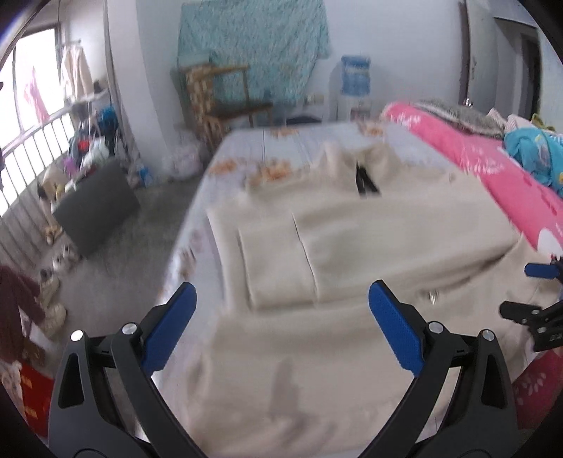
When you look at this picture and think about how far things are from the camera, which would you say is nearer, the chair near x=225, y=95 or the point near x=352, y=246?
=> the point near x=352, y=246
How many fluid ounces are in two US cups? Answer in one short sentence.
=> Two US cups hold 16 US fluid ounces.
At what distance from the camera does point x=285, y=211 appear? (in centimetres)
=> 29.3 cm
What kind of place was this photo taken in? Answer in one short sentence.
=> It looks like a lived-in room in a home, with a window or balcony opening on the left.
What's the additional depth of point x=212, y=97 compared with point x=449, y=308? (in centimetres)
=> 139.2 cm
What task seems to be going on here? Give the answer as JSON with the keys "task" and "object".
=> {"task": "folding or spreading out clothing", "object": "pale garment"}
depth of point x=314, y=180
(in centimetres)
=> 35.3 cm
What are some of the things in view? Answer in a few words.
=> Pale garment, blue-tipped gripper fingers, wooden chair, water dispenser, pink cloth
